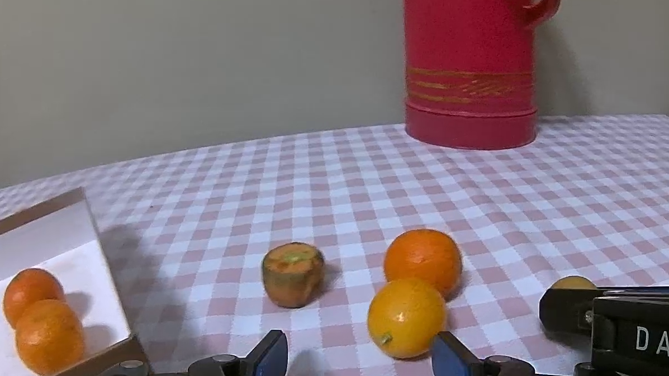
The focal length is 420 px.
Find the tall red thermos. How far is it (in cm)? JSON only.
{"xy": [469, 4], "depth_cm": 33.8}
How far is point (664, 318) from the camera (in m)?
0.080
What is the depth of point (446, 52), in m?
0.372
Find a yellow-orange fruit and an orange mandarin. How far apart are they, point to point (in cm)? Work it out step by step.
Yellow-orange fruit: pixel (406, 317), depth: about 16.3 cm
Orange mandarin: pixel (422, 263), depth: about 19.1 cm
Gap in the image plane: about 2.2 cm
Depth gap = 19.1 - 16.3 = 2.8 cm
Straight-line distance = sqrt(gap in the image plane^2 + depth gap^2) = sqrt(2.2^2 + 2.8^2) = 3.6 cm
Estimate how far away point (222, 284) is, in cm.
23.1
